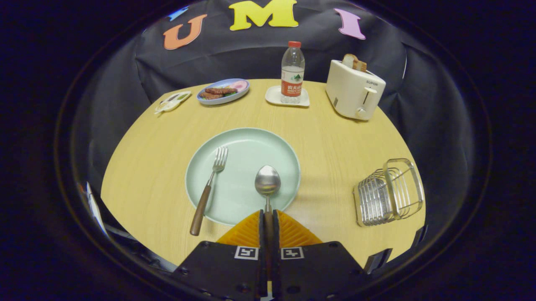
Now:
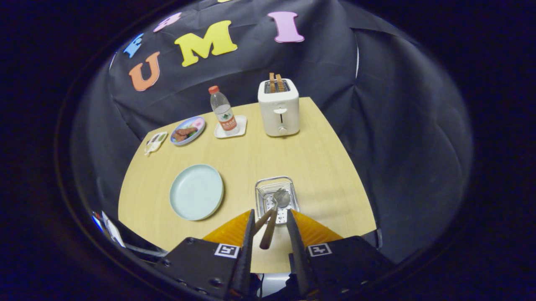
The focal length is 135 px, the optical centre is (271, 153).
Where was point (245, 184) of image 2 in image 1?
[324, 168]
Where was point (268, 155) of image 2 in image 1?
[344, 136]
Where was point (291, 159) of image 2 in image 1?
[369, 146]
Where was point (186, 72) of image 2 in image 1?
[232, 37]
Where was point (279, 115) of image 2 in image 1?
[366, 95]
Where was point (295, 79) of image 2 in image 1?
hidden
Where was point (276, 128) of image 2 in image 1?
[354, 108]
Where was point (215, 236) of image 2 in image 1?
on the gripper
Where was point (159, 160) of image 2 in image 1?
[173, 121]
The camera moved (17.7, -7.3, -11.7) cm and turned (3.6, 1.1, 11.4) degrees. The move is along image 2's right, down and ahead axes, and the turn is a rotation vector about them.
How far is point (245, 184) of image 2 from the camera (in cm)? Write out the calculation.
Match in image 1: (324, 168)
Lens distortion: too large to triangulate
Depth ≈ 36.5 cm
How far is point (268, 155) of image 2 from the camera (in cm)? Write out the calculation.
Match in image 1: (344, 136)
Lens distortion: too large to triangulate
Depth ≈ 42.7 cm
